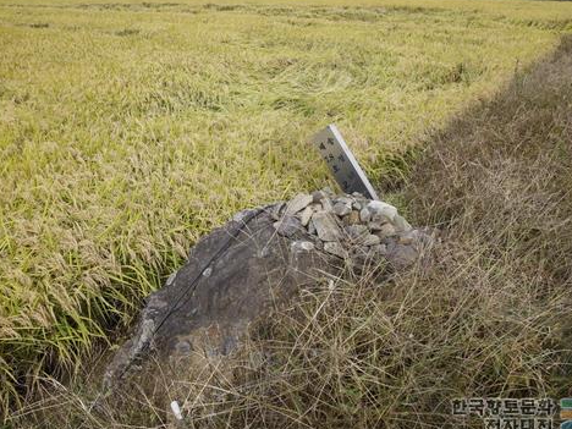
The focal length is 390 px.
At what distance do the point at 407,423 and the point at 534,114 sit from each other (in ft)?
12.3

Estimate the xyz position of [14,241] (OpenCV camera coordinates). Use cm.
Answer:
(-147, 14, 204)

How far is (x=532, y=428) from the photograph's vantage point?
1.22 metres

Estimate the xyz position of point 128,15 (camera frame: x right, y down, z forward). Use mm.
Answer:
(-5944, -7542, 14290)

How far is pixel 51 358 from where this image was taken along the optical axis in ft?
5.92

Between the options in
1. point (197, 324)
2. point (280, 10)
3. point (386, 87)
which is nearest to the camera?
point (197, 324)

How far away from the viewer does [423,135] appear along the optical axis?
12.6ft

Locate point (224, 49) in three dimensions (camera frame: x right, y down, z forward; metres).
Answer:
(-1.21, -3.22, 7.47)

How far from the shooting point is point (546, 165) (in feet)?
9.32

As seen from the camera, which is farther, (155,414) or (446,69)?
(446,69)

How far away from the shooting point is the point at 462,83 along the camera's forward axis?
6022mm

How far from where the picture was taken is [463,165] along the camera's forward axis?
9.59 feet

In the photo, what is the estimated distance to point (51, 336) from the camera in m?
1.77

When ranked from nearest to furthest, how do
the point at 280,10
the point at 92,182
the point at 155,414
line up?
the point at 155,414, the point at 92,182, the point at 280,10

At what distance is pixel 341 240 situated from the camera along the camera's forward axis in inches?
74.9

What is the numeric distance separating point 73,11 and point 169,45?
12.2 meters

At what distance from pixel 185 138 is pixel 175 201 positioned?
1053 mm

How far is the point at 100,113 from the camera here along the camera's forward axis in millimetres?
4027

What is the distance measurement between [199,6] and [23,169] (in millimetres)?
19798

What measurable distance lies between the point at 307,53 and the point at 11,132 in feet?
18.3

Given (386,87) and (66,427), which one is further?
(386,87)

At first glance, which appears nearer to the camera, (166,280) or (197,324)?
(197,324)

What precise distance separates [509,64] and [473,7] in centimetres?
1606
